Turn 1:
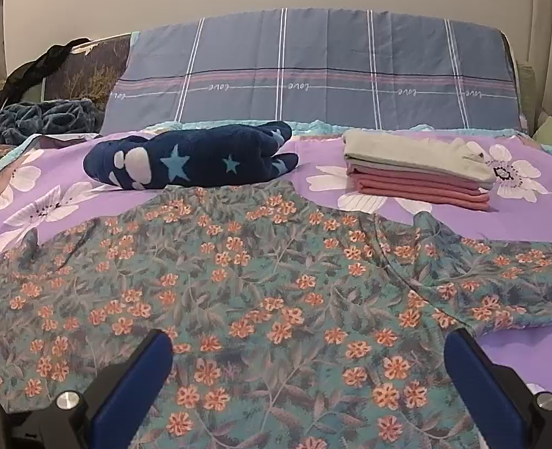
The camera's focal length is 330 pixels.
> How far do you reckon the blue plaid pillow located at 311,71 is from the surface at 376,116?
approximately 253 millimeters
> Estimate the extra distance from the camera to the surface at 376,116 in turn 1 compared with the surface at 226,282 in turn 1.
approximately 674 millimeters
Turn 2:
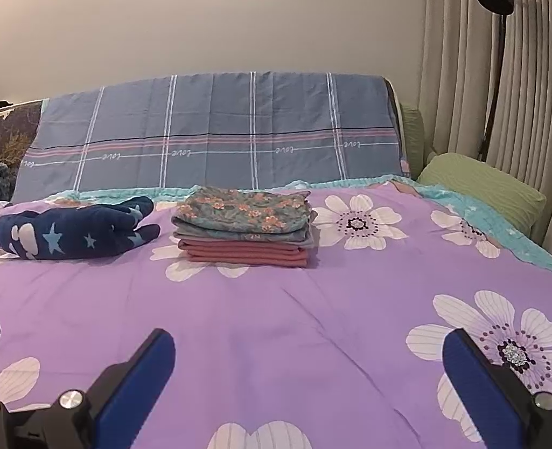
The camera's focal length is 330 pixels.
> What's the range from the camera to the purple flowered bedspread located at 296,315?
approximately 359 millimeters
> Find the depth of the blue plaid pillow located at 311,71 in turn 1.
approximately 990 millimeters
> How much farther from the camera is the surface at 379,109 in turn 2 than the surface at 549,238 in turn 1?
903 millimeters
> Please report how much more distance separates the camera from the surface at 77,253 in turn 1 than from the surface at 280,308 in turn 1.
approximately 73 millimeters
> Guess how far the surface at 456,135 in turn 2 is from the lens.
approximately 1248 millimeters
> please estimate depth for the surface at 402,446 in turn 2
approximately 198 millimeters
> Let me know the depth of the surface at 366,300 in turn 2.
approximately 375 millimeters
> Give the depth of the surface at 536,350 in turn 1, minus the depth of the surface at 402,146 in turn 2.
-1022 millimeters
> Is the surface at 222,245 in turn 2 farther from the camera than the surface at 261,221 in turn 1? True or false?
true
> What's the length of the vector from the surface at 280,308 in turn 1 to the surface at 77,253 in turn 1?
approximately 256 millimeters
